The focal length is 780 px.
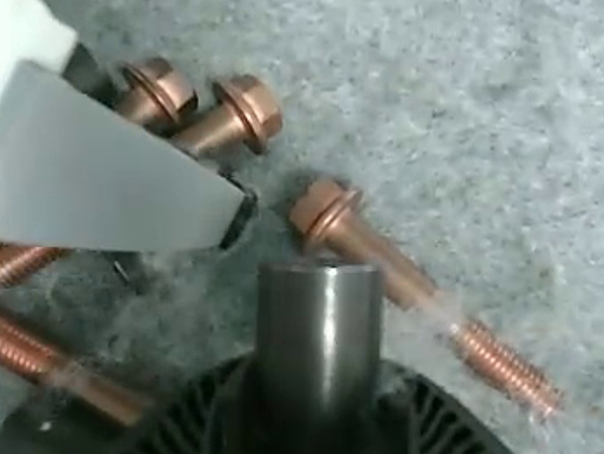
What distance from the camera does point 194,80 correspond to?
0.197 metres

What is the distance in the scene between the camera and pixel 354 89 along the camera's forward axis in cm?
19.8

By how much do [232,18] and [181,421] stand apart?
12.6cm

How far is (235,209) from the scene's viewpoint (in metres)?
0.162

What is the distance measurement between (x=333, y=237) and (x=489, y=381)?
46 millimetres

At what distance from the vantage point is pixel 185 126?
0.184 metres

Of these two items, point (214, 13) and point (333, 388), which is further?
point (214, 13)

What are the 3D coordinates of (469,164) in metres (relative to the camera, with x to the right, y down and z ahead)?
(0.041, -0.015, 0.191)

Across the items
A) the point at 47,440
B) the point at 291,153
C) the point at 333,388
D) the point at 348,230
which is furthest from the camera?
the point at 291,153

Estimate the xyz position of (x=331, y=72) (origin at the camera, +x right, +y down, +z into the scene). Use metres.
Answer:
(0.008, -0.040, 0.200)

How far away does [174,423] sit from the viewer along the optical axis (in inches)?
4.22

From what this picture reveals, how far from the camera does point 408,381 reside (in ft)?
0.391

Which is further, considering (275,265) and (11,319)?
(11,319)

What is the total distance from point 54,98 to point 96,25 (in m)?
0.095

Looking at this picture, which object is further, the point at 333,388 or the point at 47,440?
the point at 47,440

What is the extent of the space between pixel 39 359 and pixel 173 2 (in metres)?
0.098

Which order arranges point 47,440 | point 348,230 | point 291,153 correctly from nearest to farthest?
point 47,440, point 348,230, point 291,153

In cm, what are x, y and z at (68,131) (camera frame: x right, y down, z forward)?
(-3.4, -1.4, 11.9)

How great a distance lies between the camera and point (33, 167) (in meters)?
0.116

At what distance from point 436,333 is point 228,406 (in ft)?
0.232

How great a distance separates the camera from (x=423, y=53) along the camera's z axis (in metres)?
0.204

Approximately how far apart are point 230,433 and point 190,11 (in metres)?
0.128

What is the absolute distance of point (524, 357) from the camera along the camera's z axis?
0.171 metres
